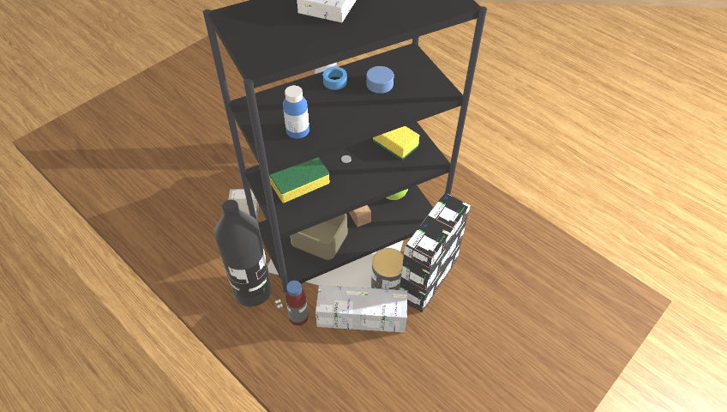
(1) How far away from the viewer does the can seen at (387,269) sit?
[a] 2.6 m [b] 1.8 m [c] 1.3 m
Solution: c
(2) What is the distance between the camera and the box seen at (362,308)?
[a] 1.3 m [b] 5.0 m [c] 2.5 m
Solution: a
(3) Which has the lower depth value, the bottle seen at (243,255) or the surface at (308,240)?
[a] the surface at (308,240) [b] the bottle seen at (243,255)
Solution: b
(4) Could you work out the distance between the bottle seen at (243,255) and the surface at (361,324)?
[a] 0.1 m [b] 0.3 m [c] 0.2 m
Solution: b
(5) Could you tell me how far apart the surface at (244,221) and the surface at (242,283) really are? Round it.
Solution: 0.2 m
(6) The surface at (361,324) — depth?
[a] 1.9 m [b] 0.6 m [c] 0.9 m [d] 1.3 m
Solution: d
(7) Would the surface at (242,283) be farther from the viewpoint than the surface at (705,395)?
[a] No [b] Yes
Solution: a
